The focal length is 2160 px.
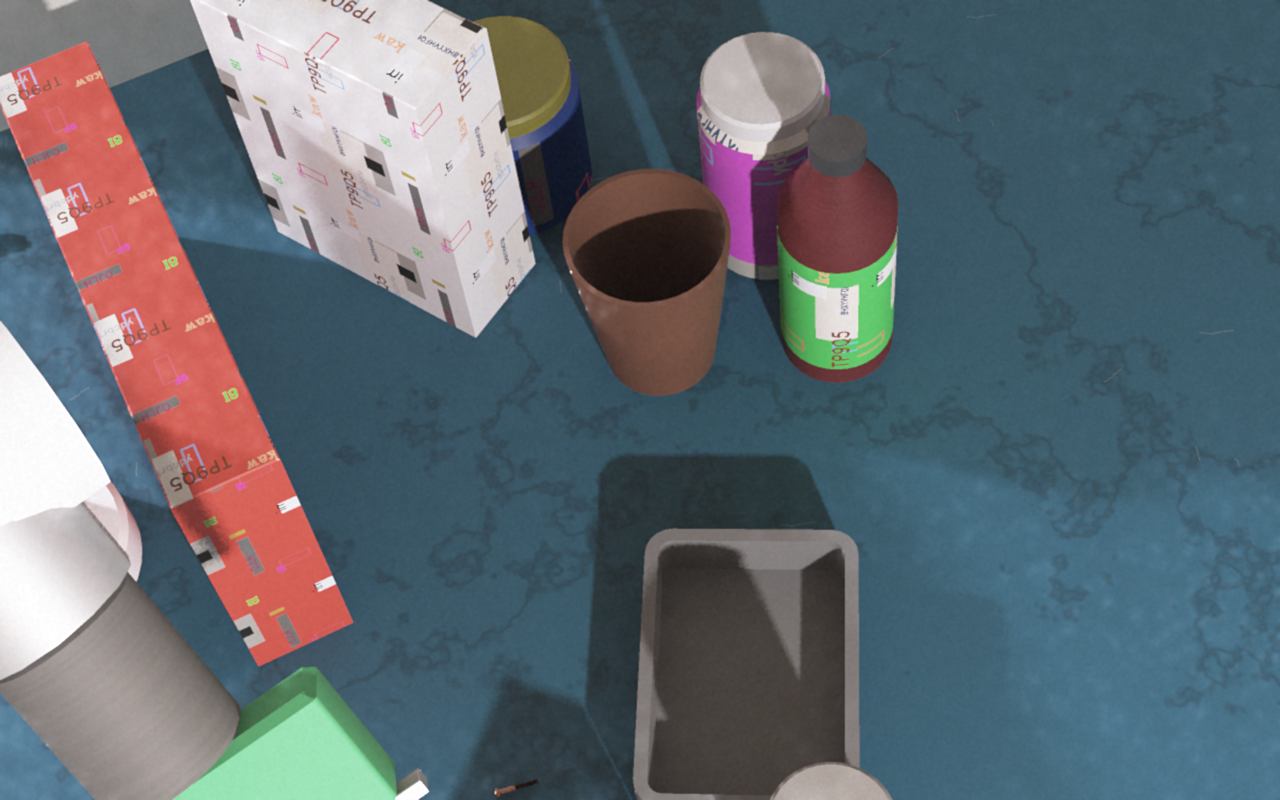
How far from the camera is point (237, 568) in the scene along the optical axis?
3.559 ft

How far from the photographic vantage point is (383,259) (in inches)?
49.66

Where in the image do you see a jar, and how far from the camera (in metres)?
[757, 135], 1.158 metres

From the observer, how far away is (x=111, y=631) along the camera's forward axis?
70.7 centimetres

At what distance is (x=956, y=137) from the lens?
132.1 cm

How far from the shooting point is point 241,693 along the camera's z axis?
1.166m

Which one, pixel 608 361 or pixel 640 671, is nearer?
pixel 640 671

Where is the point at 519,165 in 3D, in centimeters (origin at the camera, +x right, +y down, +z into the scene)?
(-6.9, -13.5, 124.3)

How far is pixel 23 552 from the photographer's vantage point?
68.9 cm

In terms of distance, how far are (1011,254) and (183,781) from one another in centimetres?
70.2

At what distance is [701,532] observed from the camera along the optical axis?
1154mm

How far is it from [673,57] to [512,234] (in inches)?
7.71

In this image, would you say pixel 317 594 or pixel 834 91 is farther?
pixel 834 91

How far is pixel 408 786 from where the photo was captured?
29.78 inches

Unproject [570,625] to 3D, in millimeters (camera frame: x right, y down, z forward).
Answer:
(-38, 123, 1172)

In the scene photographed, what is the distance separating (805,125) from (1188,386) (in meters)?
0.268

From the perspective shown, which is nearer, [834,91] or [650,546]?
[650,546]

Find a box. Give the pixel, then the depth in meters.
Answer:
(170, 357), 1.060 meters

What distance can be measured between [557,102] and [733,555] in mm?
279
